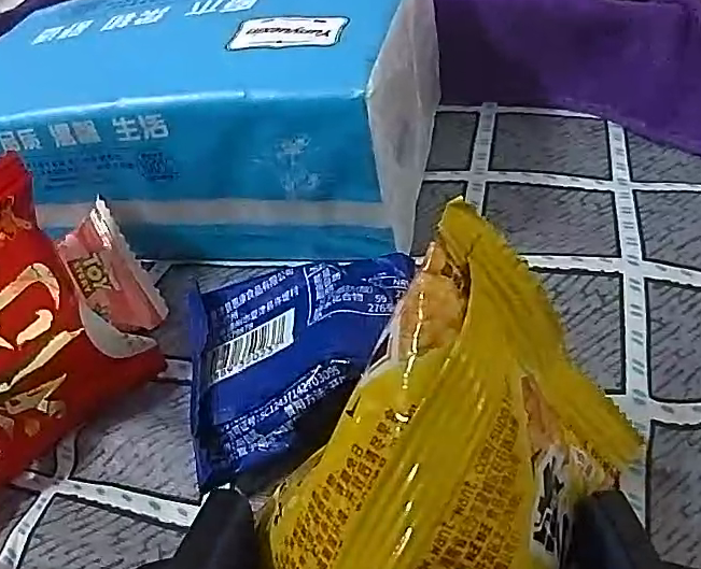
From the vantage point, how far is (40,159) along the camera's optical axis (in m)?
0.163

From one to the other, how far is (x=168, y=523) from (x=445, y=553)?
6.7cm

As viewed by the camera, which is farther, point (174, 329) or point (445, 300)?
point (174, 329)

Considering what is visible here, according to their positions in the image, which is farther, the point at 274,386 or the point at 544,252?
the point at 544,252

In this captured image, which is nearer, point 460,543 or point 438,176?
point 460,543

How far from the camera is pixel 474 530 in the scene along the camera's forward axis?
86 millimetres

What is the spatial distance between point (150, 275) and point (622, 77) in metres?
0.155

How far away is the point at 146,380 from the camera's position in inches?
6.05

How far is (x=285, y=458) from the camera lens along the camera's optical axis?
123mm

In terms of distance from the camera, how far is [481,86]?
8.50 inches

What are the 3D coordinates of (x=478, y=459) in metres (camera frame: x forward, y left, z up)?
(0.089, -0.018, -0.024)

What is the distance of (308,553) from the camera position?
0.300ft

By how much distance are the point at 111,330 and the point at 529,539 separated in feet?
0.335

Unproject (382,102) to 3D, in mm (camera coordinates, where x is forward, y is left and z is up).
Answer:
(140, -6, 39)

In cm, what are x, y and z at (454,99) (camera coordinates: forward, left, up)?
(22.2, -3.5, 6.4)

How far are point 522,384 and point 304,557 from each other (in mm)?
41

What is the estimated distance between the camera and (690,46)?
17.9 centimetres

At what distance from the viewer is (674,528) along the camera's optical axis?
0.357 ft

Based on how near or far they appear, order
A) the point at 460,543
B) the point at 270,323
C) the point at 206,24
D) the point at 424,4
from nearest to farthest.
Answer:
the point at 460,543
the point at 270,323
the point at 206,24
the point at 424,4

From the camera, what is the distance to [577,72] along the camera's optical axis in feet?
0.655

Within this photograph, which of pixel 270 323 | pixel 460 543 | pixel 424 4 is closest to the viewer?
pixel 460 543

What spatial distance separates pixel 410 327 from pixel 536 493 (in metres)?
0.031

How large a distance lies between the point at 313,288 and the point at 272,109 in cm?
3.9
